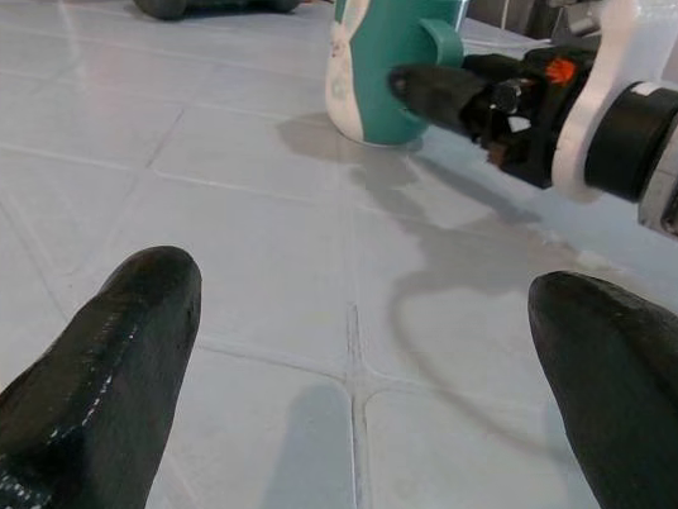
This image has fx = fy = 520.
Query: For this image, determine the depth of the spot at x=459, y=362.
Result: 0.186 meters
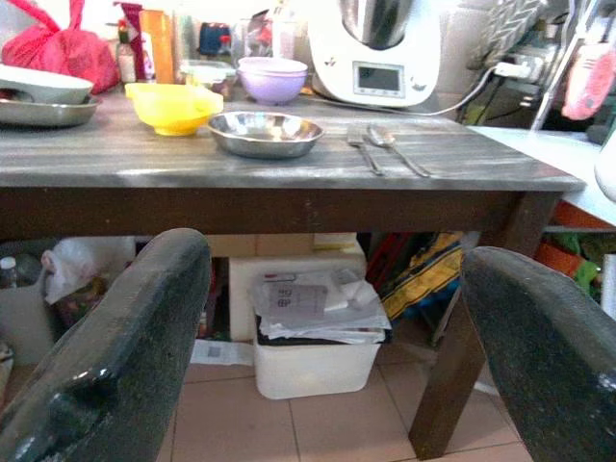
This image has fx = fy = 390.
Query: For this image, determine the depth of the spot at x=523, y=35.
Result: 0.963 meters
